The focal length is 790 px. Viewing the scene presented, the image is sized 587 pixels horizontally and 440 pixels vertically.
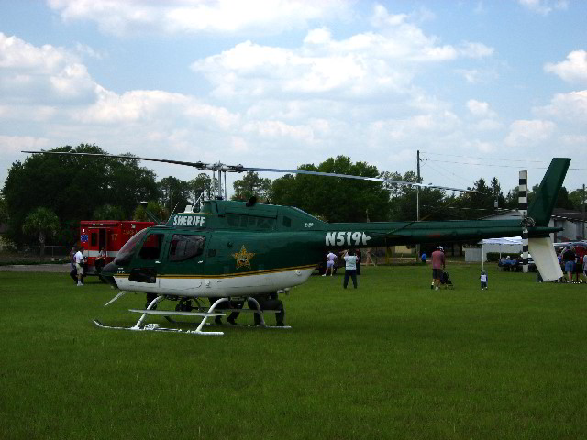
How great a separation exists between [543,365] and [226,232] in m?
7.41

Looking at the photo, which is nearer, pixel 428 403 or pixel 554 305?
pixel 428 403

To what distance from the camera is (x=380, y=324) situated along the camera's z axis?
59.7 feet

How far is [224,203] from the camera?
17.3 m

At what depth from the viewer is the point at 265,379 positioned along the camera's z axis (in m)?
10.7

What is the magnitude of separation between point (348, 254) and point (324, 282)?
486cm

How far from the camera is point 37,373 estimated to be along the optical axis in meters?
11.0

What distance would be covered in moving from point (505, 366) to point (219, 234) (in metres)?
7.10

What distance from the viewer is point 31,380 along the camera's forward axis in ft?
34.2

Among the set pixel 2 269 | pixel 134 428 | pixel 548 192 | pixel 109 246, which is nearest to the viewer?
pixel 134 428

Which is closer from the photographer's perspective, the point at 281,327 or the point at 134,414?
the point at 134,414

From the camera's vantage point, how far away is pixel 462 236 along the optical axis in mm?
16250

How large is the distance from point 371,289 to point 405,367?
20155 millimetres

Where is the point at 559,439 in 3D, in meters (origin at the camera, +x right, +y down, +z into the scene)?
(2.57, 2.12, 7.64)

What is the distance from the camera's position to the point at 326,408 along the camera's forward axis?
891cm

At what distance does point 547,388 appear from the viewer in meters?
10.1

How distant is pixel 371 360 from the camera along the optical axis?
12375 millimetres

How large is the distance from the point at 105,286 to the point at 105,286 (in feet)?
0.47

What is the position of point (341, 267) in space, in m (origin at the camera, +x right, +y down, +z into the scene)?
(3.52, 3.45, 57.91)

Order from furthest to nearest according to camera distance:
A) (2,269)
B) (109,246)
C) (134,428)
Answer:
(2,269), (109,246), (134,428)

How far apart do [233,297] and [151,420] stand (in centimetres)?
861

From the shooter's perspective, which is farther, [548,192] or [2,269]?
[2,269]

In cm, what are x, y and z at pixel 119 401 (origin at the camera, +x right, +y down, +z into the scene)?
(-203, 212, 927)
